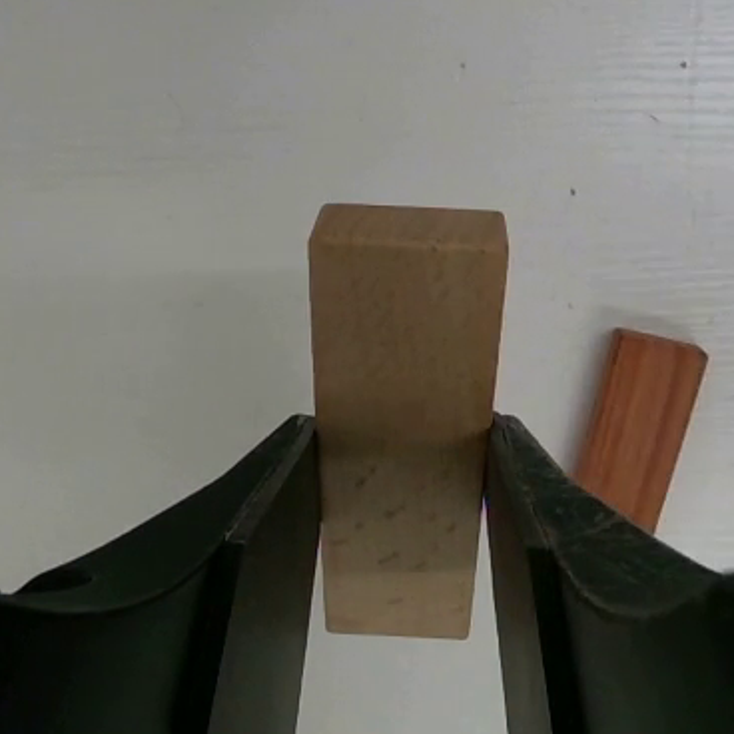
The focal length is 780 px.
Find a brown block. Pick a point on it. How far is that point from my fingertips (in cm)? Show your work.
Where the fingertips would meet: pixel (401, 429), depth ~ 14.9 cm
Brown block: pixel (407, 282), depth ~ 12.4 cm
Forward = object depth - fingertip depth = 12.4 - 14.9 = -2.5 cm
Right of the fingertips ~ 0.2 cm
Down from the fingertips ~ -2.6 cm
Distance = sqrt(forward**2 + right**2 + down**2) = sqrt((-2.5)**2 + 0.2**2 + (-2.6)**2) = 3.6 cm
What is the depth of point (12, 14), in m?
0.268
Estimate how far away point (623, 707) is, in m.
0.054
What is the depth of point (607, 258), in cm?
26.2
